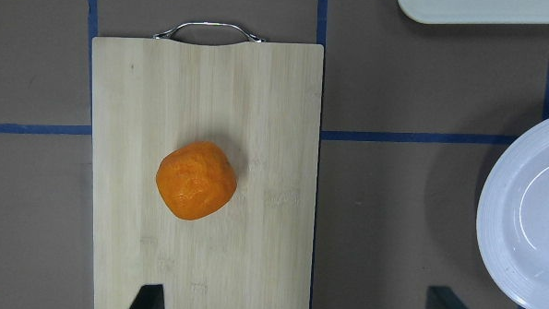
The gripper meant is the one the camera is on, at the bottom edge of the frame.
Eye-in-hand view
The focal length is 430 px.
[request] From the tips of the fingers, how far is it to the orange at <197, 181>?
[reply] 244 mm, roughly.
